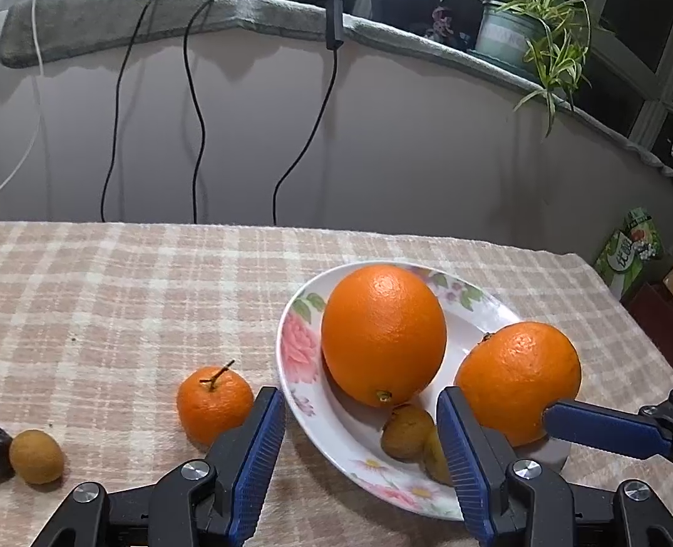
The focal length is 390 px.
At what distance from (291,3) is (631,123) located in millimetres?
1980

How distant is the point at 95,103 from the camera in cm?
36.5

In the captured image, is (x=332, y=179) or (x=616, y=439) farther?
(x=332, y=179)

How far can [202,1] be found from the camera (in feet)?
1.068

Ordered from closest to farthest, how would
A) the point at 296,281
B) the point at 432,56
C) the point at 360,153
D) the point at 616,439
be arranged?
the point at 616,439 < the point at 296,281 < the point at 432,56 < the point at 360,153

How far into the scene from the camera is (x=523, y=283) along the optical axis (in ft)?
1.196

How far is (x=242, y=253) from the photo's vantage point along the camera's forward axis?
0.292 m

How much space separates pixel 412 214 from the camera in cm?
58.7

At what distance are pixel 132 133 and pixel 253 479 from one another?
457 millimetres

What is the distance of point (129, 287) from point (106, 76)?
299 mm

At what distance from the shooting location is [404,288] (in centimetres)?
18.7

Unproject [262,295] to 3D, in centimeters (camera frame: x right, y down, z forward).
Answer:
(-5.1, 1.5, 26.1)

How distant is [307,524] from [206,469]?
0.314 feet

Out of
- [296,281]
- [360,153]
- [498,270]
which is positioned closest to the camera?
[296,281]

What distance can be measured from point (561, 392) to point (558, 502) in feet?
0.386

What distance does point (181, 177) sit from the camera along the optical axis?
1.512 ft

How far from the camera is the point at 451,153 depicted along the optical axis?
53.1cm

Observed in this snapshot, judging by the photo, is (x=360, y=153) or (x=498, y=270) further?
(x=360, y=153)

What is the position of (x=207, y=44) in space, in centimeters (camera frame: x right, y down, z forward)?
(-14.9, -26.1, 36.5)

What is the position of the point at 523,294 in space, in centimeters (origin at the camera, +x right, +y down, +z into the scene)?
(18.3, 1.9, 34.8)

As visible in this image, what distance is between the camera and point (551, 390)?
15.6 centimetres

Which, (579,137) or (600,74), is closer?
(579,137)

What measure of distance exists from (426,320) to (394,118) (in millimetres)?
378
